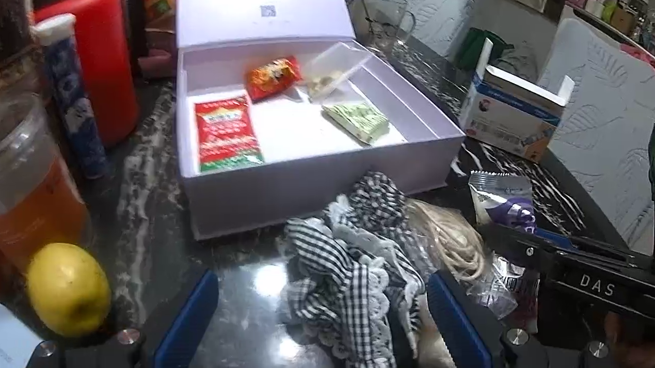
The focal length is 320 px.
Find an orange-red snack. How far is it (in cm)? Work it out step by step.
Location: (272, 77)
Opposite edges: (247, 89), (299, 68)
Size in the image = √((299 - 247)² + (89 - 68)²) = 56 px
Physical size ≈ 6.4 cm
Depth = focal length × physical size / size in the image = 320 × 6.4 / 56 = 36.6 cm
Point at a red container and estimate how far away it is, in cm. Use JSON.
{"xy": [99, 64], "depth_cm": 21.3}
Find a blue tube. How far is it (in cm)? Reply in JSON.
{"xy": [71, 95], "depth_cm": 18.1}
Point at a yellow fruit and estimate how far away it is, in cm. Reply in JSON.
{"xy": [68, 288], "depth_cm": 12.1}
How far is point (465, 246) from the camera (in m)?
0.178
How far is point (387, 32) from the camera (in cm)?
44.3
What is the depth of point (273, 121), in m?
0.319
